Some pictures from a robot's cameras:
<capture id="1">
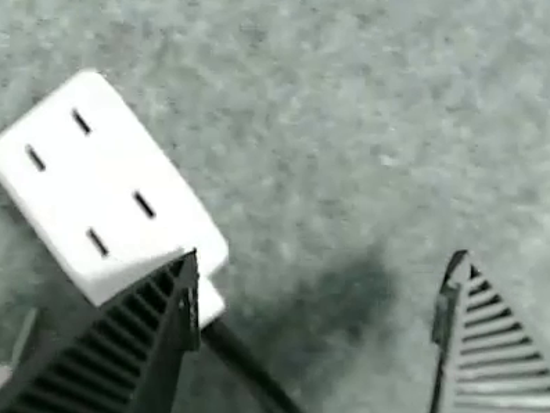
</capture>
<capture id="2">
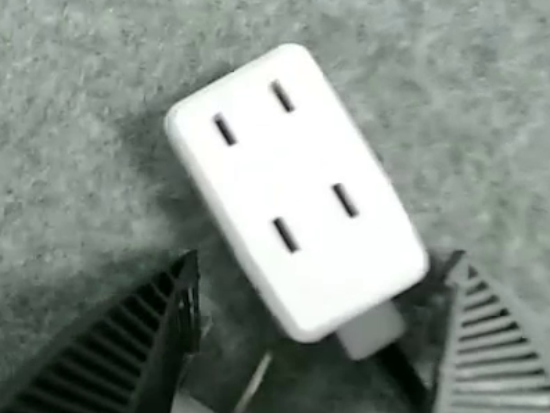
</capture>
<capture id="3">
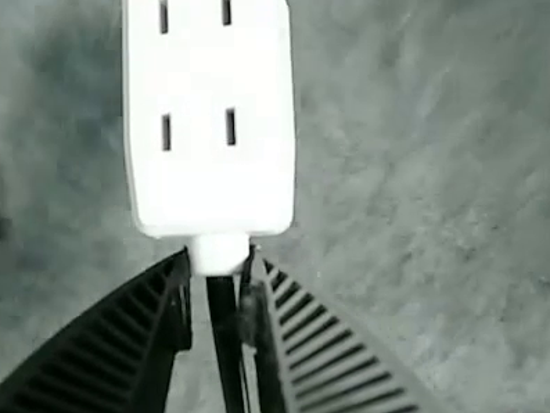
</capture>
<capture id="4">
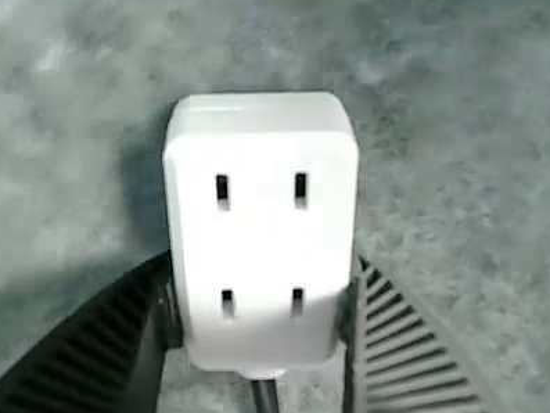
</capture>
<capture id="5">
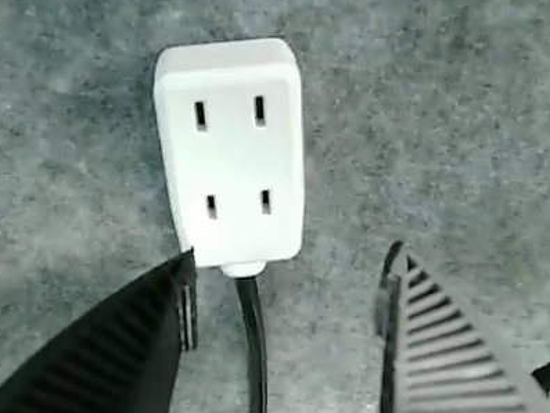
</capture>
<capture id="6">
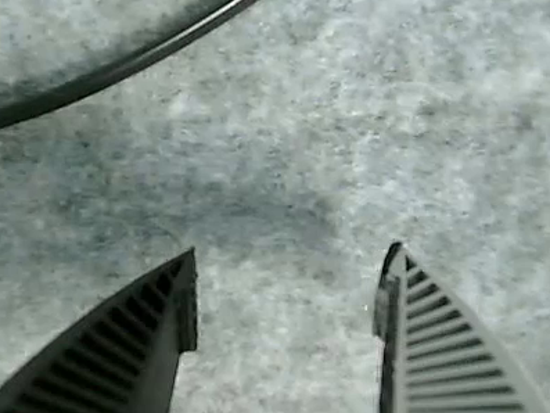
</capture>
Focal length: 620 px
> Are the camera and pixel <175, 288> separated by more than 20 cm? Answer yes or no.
No
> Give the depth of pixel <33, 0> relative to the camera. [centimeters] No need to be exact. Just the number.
13
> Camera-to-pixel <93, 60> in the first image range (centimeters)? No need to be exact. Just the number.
15
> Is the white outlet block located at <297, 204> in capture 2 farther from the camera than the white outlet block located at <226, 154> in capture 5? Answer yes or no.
No
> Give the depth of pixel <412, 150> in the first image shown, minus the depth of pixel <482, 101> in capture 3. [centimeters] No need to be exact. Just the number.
-4
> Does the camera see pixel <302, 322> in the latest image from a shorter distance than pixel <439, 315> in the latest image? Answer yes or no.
No
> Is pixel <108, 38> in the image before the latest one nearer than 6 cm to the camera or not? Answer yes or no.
No
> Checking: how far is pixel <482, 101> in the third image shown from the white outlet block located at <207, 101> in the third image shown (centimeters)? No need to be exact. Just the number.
10
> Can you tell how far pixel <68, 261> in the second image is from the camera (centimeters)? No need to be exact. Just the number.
13
